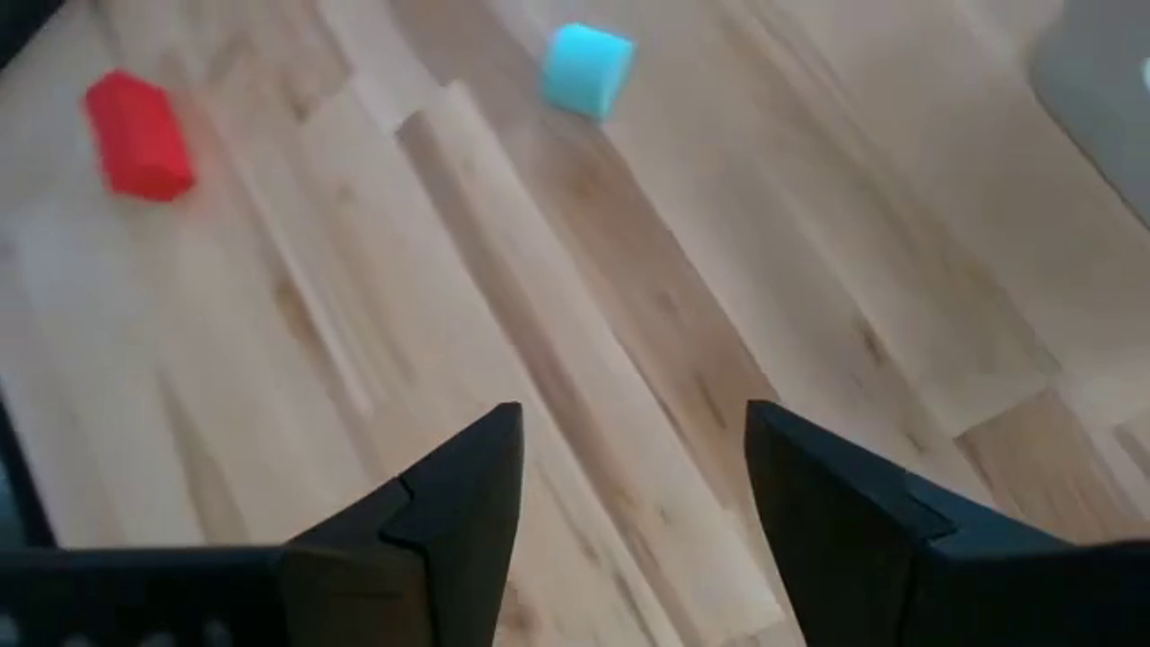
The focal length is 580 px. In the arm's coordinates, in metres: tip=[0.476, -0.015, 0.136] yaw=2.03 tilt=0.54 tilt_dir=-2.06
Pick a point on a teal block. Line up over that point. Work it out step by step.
Teal block: pixel (593, 54)
Where the gripper would land: (724, 394)
Gap right in the picture ≈ -0.049 m
Gap up in the picture ≈ 0.144 m
Picture right, in the arm's axes = (cos(yaw), sin(yaw)) = (cos(2.03), sin(2.03)) = (-0.443, 0.896)
Picture up, in the arm's axes = (-sin(yaw), cos(yaw)) = (-0.896, -0.443)
Move = gap right · picture right + gap up · picture up = -0.049 · (-0.443, 0.896) + 0.144 · (-0.896, -0.443) = (-0.107, -0.108) m
Target = tip + move = (0.476, -0.015) + (-0.107, -0.108) = (0.369, -0.123) m
Distance to move = √((-0.107)² + (-0.108)²) = 0.152 m
Lined up to begin with (within 0.02 m)? 0.152 ≥ 0.02, so no
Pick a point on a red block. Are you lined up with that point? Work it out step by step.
Red block: pixel (141, 144)
Where the gripper would land: (724, 394)
Gap right in the picture ≈ -0.293 m
Gap up in the picture ≈ 0.128 m
Picture right, in the arm's axes = (cos(yaw), sin(yaw)) = (cos(2.03), sin(2.03)) = (-0.443, 0.896)
Picture up, in the arm's axes = (-sin(yaw), cos(yaw)) = (-0.896, -0.443)
Move = gap right · picture right + gap up · picture up = -0.293 · (-0.443, 0.896) + 0.128 · (-0.896, -0.443) = (0.015, -0.319) m
Target = tip + move = (0.476, -0.015) + (0.015, -0.319) = (0.491, -0.334) m
Distance to move = √(0.015² + (-0.319)²) = 0.319 m
Lined up (within 0.02 m)? 0.319 ≥ 0.02, so no
